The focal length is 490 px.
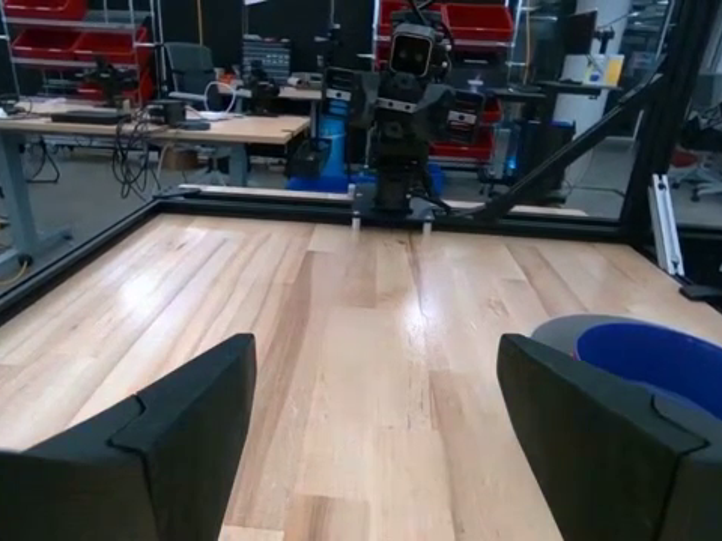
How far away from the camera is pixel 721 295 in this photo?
597 mm

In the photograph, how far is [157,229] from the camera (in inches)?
27.64

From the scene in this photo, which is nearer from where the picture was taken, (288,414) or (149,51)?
(288,414)

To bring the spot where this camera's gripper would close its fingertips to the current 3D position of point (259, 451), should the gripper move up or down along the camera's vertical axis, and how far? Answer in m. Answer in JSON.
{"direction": "down", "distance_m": 0.100}

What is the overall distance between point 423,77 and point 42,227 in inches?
124.90

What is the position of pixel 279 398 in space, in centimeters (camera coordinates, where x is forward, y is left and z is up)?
(37.2, 6.4, -9.9)

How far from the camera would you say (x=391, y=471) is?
1.030 ft

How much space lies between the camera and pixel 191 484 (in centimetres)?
7.1

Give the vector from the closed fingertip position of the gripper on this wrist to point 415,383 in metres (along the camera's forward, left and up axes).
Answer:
(0.293, -0.040, -0.073)

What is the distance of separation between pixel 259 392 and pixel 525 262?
0.44 metres

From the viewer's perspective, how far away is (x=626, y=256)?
731 mm

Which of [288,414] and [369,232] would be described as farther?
[369,232]

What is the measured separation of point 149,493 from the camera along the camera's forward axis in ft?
0.19

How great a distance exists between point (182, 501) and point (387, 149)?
2.193 feet

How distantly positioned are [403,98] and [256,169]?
2.83m

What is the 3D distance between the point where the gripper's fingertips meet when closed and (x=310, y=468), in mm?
231

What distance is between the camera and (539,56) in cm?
408.5

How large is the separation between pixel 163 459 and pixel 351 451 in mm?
282

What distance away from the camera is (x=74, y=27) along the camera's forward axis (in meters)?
4.52

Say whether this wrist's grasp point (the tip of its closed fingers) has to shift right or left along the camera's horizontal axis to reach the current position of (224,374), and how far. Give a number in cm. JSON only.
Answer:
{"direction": "left", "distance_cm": 2.9}

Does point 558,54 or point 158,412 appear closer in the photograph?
point 158,412

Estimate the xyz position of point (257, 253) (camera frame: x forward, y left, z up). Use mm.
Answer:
(640, 138, 23)

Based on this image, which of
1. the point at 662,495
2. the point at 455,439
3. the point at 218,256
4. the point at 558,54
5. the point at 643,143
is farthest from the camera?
the point at 558,54

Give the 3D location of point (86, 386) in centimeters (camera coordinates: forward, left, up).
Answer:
(36.5, 21.4, -9.1)

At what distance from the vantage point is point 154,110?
2179 mm

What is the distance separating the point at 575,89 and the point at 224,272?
373.8 centimetres

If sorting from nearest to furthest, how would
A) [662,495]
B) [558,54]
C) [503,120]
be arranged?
[662,495] < [558,54] < [503,120]
